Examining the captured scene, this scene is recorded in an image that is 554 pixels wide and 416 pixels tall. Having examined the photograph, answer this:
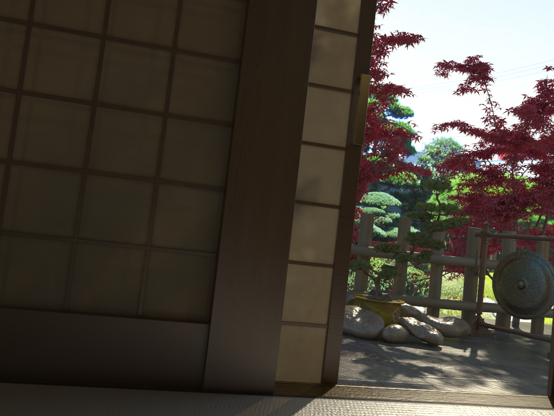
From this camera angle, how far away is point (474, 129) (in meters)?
6.28

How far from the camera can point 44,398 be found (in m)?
1.50

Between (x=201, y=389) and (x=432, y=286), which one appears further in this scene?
(x=432, y=286)

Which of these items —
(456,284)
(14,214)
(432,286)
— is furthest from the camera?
(456,284)

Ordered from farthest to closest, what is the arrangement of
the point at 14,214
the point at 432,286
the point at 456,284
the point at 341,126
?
the point at 456,284 → the point at 432,286 → the point at 341,126 → the point at 14,214

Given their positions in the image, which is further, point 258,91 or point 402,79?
point 402,79

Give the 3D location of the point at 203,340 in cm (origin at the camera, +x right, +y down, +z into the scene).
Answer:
(-27, 48, 181)

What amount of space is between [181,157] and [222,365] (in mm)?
775

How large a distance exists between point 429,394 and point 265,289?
858 millimetres

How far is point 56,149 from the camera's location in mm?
1779

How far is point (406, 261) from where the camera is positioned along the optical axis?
13.8ft

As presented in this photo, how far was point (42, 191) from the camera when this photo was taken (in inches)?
69.4

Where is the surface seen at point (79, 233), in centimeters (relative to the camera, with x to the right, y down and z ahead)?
(-71, 9, 178)

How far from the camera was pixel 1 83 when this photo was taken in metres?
1.75

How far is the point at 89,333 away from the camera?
68.2 inches

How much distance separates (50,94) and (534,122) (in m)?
5.52

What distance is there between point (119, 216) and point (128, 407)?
66 cm

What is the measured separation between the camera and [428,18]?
8.93 metres

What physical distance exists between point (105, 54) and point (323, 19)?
0.92m

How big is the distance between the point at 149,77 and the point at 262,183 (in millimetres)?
582

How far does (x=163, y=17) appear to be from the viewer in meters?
1.87

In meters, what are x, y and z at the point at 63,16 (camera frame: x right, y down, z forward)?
(-0.78, -0.69, 1.80)
